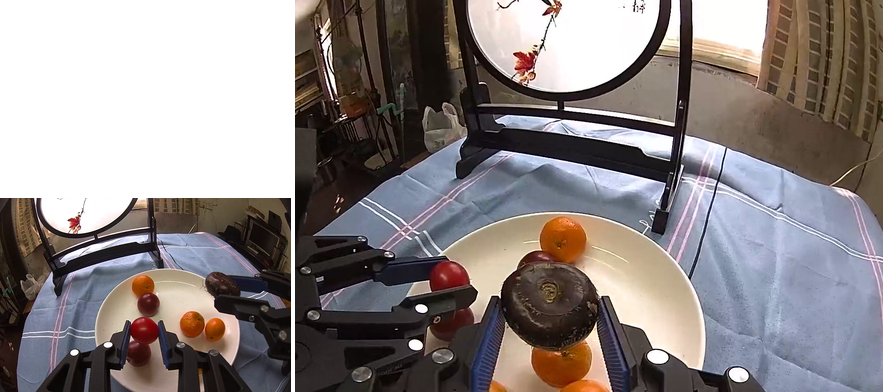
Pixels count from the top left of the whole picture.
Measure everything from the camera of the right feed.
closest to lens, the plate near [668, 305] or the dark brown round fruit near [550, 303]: dark brown round fruit
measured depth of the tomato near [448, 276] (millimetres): 178
